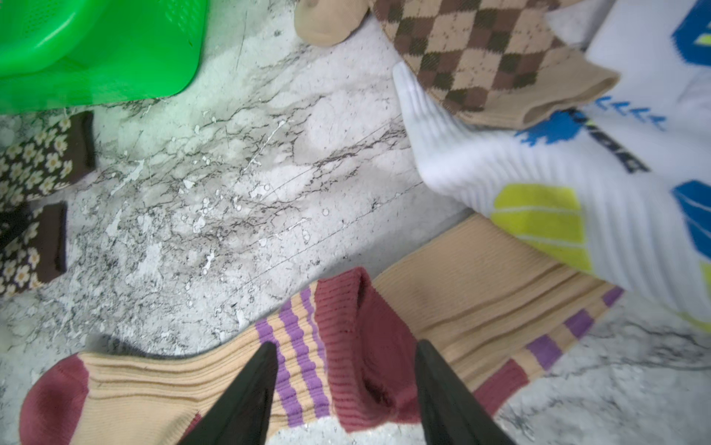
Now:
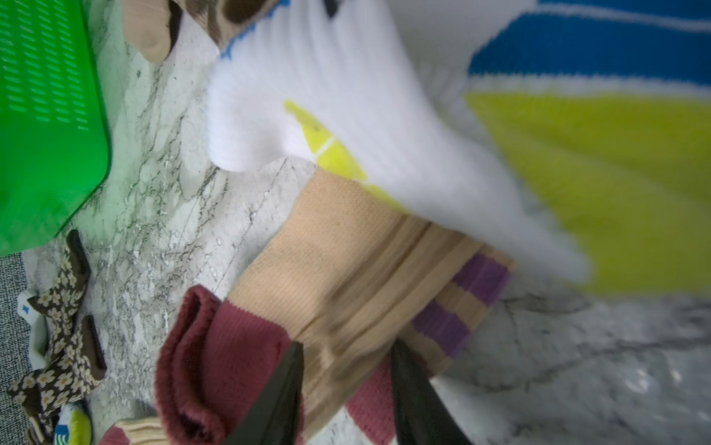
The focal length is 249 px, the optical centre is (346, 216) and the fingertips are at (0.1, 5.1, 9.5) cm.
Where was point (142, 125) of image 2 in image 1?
[261, 76]
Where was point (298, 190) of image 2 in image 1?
[432, 204]
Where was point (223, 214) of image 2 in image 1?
[340, 192]
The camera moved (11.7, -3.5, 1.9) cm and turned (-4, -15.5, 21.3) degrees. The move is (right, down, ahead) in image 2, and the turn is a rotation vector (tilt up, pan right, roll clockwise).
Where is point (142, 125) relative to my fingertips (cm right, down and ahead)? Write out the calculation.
Same point in image 1: (261, 76)
Lens distortion: small
Corrected for the turn = (261, 76) rotated by (4, 15.5, -21.3) degrees = (283, 92)
Parallax in x = 283 - 142 = 141 px
Pixels from centre = 283 - 346 = -63 px
Depth = (focal length · move right - pixels from centre · move ahead) / parallax = (249 · 11.7 - (-63) · 1.9) / 141 = (2913.3 - (-119.7)) / 141 = 3033 / 141 = 21.5 cm
Right of the camera ≈ -17.6 cm
Down from the camera ≈ -7.3 cm
From the fingertips = (right, down, depth) - fingertips = (-17.6, -7.3, 21.5) - (0.1, 5.1, 9.5) = (-17.7, -12.4, 12.0) cm
If I closed now, would that point be between the fingertips? no
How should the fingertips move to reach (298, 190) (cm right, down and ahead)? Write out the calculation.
Same point in image 1: (432, 204)
Lens distortion: small
Corrected for the turn = (432, 204) rotated by (4, 15.5, -21.3) degrees = (501, 135)
Parallax in x = 501 - 298 = 203 px
Pixels from centre = 501 - 346 = 155 px
Depth = (focal length · move right - pixels from centre · move ahead) / parallax = (249 · 11.7 - 155 · 1.9) / 203 = (2913.3 - 294.5) / 203 = 2618.8 / 203 = 12.9 cm
Right of the camera = (x - centre x) · depth / focal length = (298 - 346) · 12.9 / 249 = -2.5 cm
Down from the camera = (y - centre y) · depth / focal length = (190 - 216) · 12.9 / 249 = -1.3 cm
From the fingertips = (right, down, depth) - fingertips = (-2.5, -1.3, 12.9) - (0.1, 5.1, 9.5) = (-2.6, -6.4, 3.4) cm
If I closed now, would that point be between the fingertips? no
